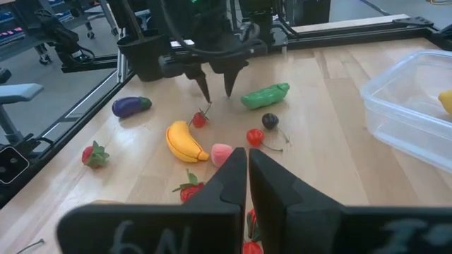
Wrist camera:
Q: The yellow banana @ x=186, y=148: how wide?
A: roughly 1.3 inches
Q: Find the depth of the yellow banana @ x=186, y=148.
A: roughly 12.5 inches
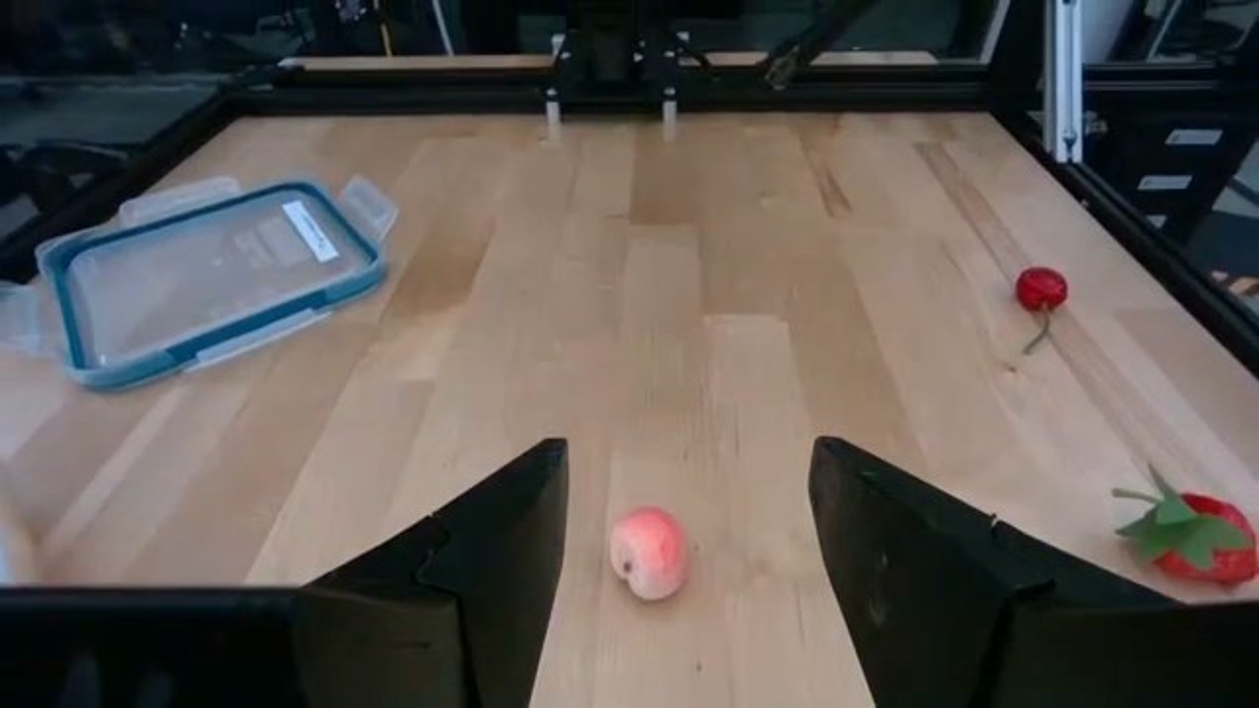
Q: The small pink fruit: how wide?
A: roughly 1.3 inches
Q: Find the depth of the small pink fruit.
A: roughly 9.1 inches
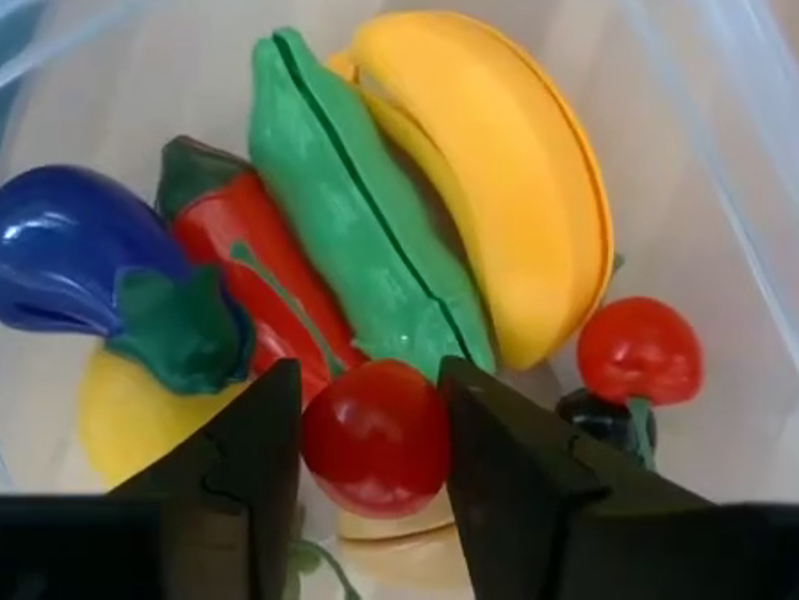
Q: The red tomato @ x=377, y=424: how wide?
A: roughly 0.9 inches
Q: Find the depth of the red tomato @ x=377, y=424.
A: roughly 3.3 inches
